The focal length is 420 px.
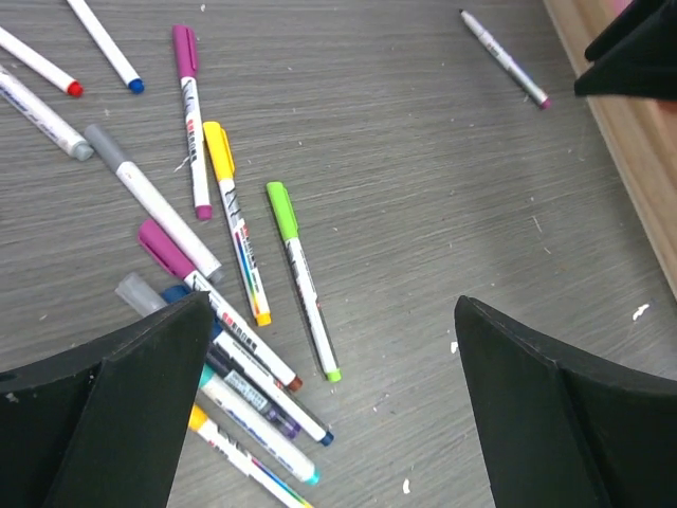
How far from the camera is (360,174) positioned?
0.327m

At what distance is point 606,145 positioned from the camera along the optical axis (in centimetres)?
45.7

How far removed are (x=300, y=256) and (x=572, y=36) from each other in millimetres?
413

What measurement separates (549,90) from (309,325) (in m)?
0.368

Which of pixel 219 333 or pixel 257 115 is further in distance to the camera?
pixel 257 115

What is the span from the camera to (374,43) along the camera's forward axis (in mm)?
362

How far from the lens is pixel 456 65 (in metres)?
0.395

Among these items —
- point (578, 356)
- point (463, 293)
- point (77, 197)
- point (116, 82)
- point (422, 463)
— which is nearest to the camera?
point (578, 356)

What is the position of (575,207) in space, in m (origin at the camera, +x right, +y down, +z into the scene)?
(0.239, -0.048, 0.415)

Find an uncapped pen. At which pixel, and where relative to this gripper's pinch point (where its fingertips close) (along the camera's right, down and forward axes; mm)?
(507, 58), offset (173, -217, 267)

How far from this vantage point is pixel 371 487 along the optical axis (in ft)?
0.908

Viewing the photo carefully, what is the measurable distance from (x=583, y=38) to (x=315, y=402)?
47.0cm

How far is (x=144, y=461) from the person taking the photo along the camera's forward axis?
9.7 cm

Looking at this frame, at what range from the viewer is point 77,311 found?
235 mm

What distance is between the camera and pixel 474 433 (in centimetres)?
31.5

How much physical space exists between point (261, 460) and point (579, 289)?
322 millimetres

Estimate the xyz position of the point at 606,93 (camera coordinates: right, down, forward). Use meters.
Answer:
(0.200, -0.121, 0.305)

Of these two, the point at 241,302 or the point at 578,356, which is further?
the point at 241,302
